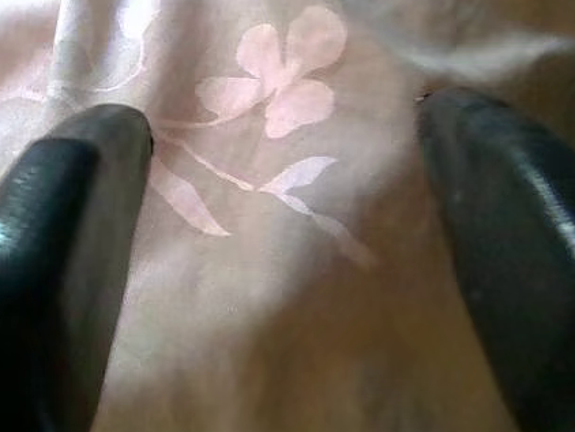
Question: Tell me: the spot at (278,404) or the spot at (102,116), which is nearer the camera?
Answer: It looks like the spot at (102,116) is nearer.

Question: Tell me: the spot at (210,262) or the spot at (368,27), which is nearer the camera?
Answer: It looks like the spot at (210,262) is nearer.

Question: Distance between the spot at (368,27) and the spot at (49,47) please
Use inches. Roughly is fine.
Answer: The distance is about 4 inches.

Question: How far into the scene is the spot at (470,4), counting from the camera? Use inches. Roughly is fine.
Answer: Roughly 6 inches.

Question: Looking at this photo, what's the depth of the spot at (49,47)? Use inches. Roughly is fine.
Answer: Close to 7 inches.

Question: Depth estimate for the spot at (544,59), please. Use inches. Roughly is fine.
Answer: About 6 inches.

